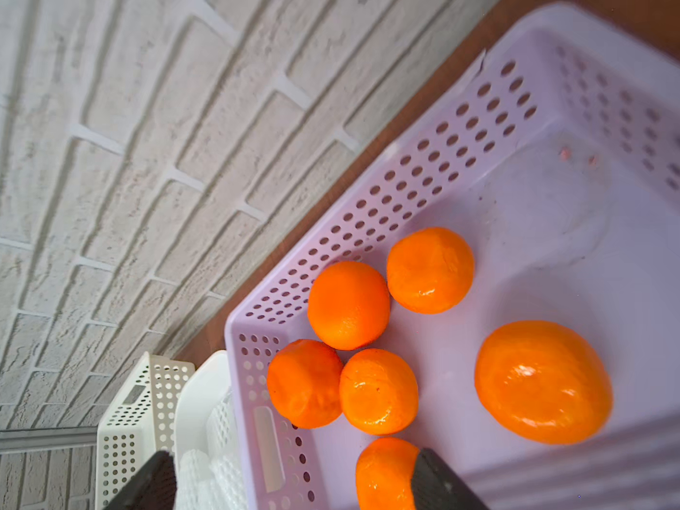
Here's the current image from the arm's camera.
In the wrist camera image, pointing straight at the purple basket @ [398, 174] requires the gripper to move up.
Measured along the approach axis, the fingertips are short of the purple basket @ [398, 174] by 0.193 m.
